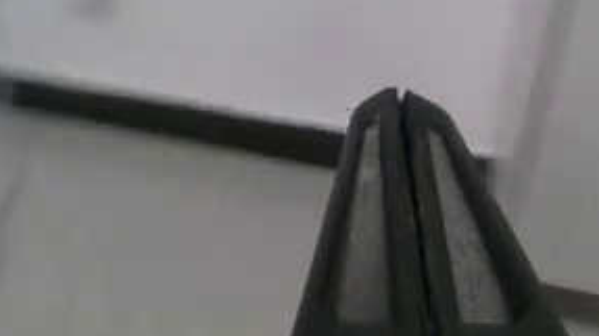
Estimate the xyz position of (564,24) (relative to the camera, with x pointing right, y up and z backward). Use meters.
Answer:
(0.165, 0.090, -0.411)

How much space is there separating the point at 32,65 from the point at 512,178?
0.61 m

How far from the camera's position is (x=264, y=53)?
0.75m

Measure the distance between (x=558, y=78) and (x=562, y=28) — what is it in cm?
3.7

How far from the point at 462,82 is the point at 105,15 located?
0.41 m

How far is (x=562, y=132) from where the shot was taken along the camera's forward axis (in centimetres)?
46.1

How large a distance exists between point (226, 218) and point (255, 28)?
0.691 ft

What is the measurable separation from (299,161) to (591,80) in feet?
1.38

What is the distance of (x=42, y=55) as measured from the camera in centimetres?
83.3

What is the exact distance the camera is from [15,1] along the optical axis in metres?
0.80

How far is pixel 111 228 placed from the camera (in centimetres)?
76.2

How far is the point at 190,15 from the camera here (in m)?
0.75

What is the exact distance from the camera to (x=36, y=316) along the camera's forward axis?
0.69m

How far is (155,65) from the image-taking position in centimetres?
79.9

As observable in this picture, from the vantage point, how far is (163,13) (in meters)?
0.75

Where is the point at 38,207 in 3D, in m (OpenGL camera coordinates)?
(-0.294, -0.044, -0.785)

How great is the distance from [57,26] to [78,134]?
13.3 centimetres

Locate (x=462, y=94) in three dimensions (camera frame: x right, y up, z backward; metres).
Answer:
(0.173, 0.079, -0.717)
